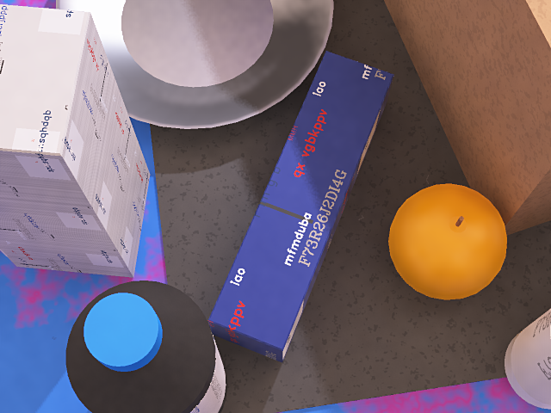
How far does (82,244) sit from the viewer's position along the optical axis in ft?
1.527

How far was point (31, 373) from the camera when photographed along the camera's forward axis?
0.503m

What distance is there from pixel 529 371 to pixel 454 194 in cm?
10.4

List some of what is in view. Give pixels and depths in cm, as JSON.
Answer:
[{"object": "bottle", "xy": [145, 353], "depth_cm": 34.0}]

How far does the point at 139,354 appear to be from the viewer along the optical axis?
340 mm

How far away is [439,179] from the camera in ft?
1.781

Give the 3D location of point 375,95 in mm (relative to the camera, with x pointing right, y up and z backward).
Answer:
(61, 67, -520)

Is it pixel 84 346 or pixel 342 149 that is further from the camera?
pixel 342 149

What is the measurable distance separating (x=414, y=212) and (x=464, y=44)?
9.7 centimetres

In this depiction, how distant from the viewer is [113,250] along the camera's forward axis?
47.1 centimetres

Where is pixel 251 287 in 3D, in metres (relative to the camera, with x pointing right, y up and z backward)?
(-0.013, -0.046, -0.478)

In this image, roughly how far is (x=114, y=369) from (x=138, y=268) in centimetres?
18.0

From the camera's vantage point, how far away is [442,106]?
54.2 centimetres

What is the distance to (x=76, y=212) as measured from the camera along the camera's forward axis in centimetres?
41.3

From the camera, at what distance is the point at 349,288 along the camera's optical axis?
1.701 feet

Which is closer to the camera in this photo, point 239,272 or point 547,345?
point 547,345

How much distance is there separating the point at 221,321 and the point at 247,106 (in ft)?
0.472

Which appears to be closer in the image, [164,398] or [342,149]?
[164,398]
